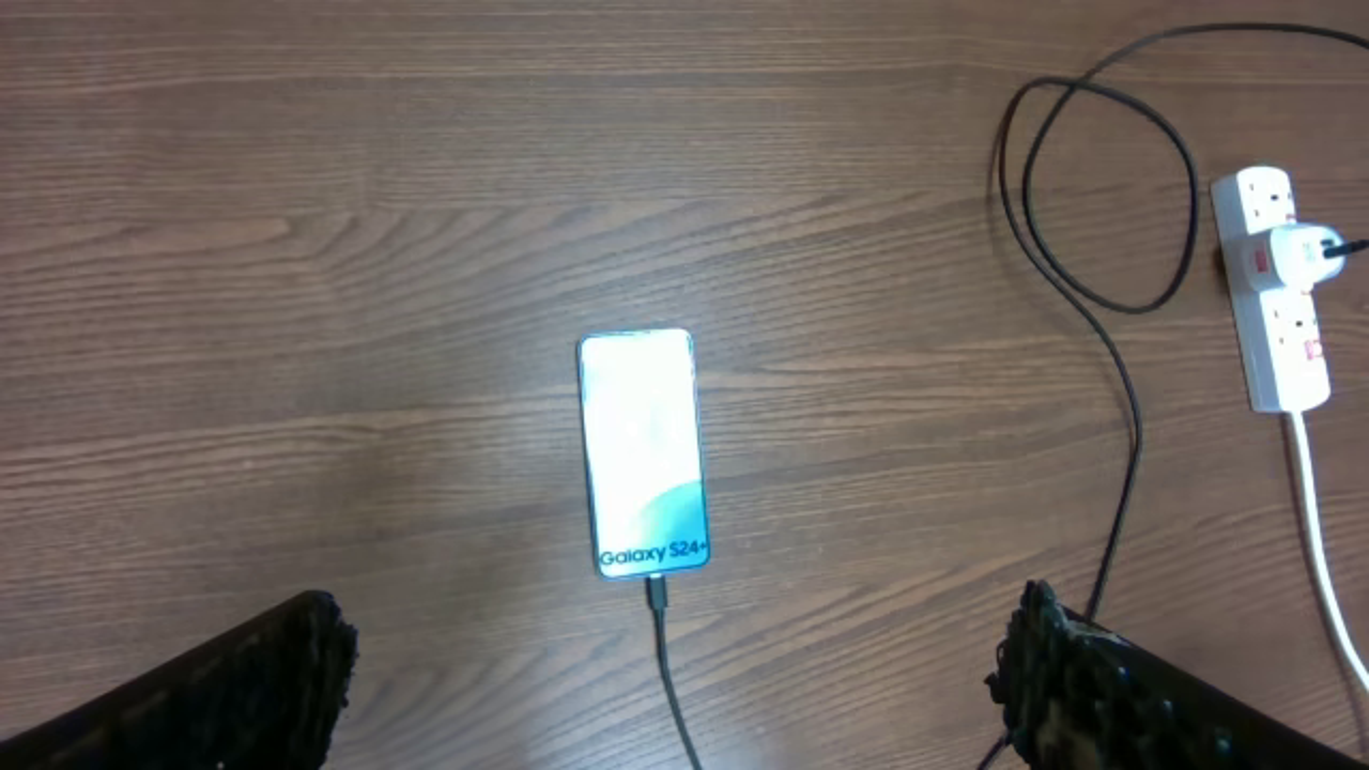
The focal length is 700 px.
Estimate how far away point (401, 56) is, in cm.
44.3
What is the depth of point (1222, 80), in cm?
60.8
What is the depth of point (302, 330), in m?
0.42
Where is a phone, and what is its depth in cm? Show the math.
Pixel: (638, 396)
Endpoints: (633, 333), (653, 574)
Size in pixels = sqrt((653 - 633)^2 + (574 - 333)^2) = 242 px
Physical size: about 15.7 cm
Distance = focal length * physical size / size in pixels = 700 * 15.7 / 242 = 45.4 cm
